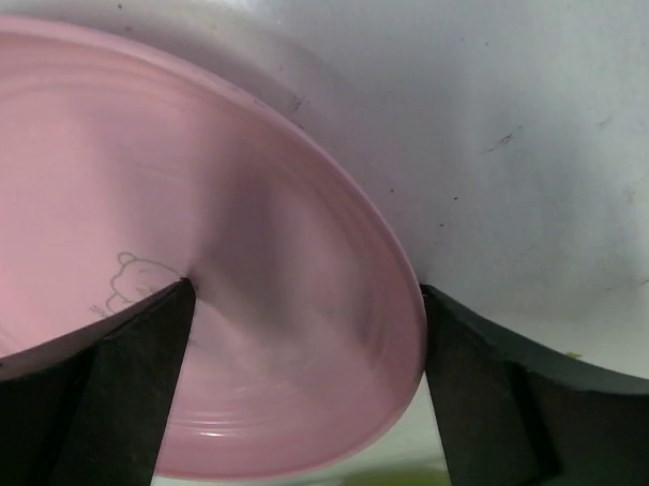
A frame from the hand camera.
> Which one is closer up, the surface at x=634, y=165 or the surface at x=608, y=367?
surface at x=634, y=165
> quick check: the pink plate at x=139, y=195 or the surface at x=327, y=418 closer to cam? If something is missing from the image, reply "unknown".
pink plate at x=139, y=195
